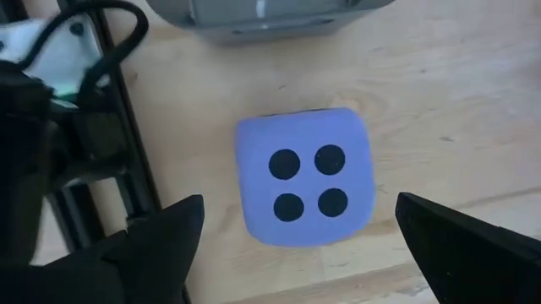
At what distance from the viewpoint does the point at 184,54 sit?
0.217 m

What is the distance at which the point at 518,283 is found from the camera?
0.059m

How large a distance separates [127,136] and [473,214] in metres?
0.288

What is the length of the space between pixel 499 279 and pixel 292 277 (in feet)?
0.687

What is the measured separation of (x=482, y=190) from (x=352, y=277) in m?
0.138

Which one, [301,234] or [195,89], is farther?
[195,89]

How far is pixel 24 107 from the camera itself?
0.299 feet

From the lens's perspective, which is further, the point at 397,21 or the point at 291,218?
the point at 397,21

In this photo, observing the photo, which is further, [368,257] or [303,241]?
[368,257]

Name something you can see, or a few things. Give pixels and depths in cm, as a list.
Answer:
- purple die [303,178]: 15.3 cm

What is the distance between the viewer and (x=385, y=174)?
234 millimetres

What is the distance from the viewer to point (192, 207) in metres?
0.095

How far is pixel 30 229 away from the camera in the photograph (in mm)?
99

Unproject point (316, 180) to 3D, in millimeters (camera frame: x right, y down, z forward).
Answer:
(24, 14, 153)

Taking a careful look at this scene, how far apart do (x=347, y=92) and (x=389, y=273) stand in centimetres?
17.0

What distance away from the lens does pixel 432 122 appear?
22.6 cm

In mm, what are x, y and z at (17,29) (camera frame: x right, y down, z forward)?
(-183, -90, 195)

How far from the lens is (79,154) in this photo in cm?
11.3
